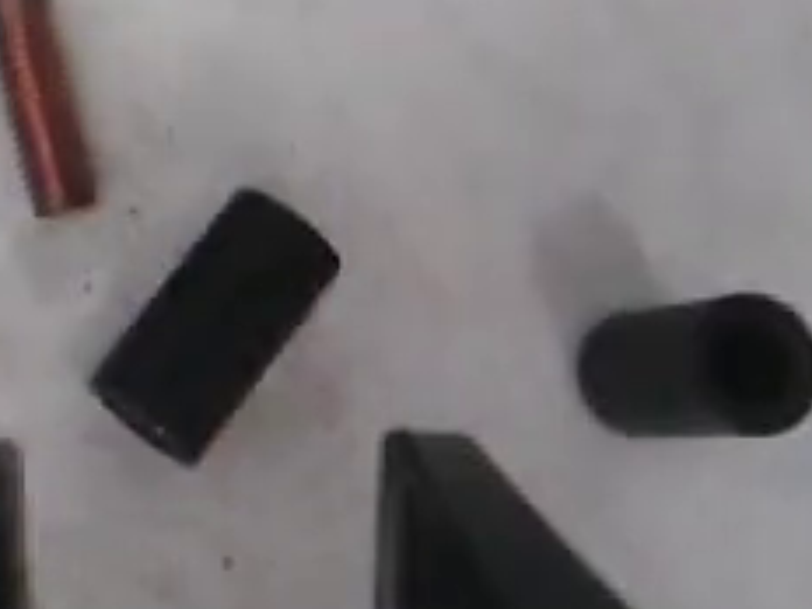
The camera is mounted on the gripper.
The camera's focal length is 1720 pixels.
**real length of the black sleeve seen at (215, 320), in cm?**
3.1 cm or so.

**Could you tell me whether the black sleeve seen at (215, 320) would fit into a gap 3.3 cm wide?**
Yes.

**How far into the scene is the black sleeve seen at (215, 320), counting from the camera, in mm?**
191 mm, roughly.

